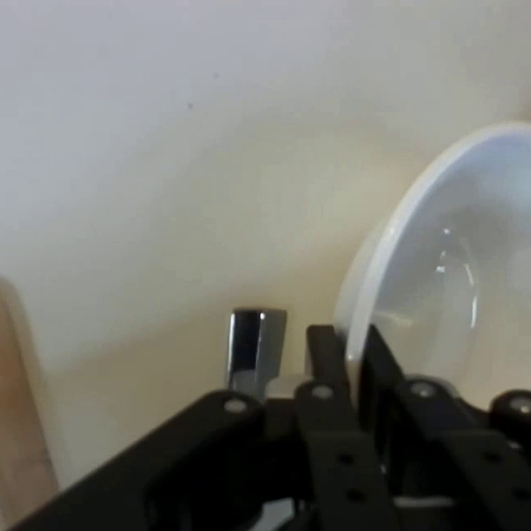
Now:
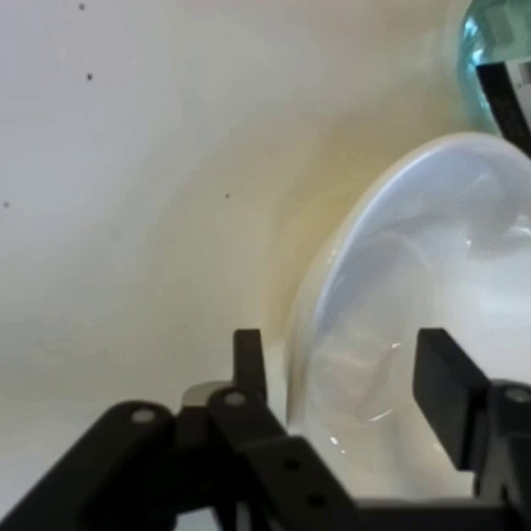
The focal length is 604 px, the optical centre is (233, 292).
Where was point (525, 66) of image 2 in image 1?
out of view
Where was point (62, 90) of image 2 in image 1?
out of view
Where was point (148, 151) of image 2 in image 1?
out of view
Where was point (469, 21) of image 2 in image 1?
out of view
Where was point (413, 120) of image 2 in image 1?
out of view
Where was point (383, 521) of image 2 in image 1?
on the gripper
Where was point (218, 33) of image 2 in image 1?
out of view
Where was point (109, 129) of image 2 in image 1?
out of view
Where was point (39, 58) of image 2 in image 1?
out of view
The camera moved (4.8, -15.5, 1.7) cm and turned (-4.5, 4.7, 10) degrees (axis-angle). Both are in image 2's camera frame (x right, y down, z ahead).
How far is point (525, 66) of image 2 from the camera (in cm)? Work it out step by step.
Match in image 1: out of view, so can't triangulate
Depth ≈ 19.9 cm
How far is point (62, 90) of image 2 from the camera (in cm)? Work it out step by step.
Match in image 1: out of view, so can't triangulate
Depth ≈ 13.5 cm
